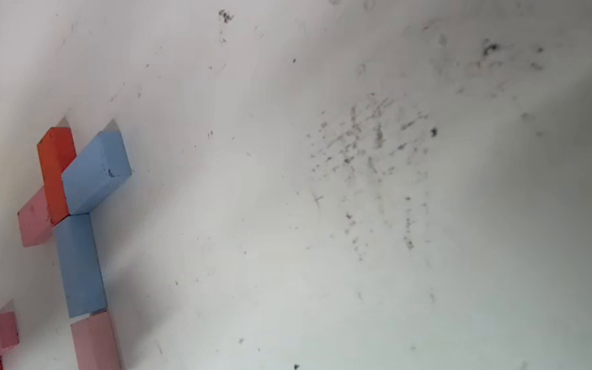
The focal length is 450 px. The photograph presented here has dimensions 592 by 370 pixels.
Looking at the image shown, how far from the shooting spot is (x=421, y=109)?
0.15 m

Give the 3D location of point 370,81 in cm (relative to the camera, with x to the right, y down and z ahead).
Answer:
(2.4, -3.4, 16.3)

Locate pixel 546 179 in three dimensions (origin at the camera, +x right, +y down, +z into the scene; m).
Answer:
(0.065, -0.002, 0.137)

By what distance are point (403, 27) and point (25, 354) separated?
405 millimetres

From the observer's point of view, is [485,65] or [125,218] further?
[125,218]

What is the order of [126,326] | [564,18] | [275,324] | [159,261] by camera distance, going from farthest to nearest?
[126,326] → [159,261] → [275,324] → [564,18]

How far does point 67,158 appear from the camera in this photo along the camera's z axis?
11.42 inches

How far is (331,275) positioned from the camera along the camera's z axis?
0.588 ft

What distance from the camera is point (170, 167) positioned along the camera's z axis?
0.23 metres

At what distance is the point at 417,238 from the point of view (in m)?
0.16

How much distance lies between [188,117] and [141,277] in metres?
0.10

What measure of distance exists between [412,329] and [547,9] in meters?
0.10

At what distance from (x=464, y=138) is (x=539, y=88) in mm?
23

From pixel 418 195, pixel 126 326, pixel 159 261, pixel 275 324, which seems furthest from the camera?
pixel 126 326

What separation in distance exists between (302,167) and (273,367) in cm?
8.2

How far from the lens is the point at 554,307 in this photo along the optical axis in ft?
0.46

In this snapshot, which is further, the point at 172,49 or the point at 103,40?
the point at 103,40

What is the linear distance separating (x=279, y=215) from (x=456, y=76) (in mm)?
83

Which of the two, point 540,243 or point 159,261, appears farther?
point 159,261

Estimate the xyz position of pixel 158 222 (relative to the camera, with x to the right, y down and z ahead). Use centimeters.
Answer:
(-7.8, 1.9, 24.4)

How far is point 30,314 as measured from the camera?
1.203 feet

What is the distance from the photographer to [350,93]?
16.8 centimetres

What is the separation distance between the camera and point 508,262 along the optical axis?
14.4cm
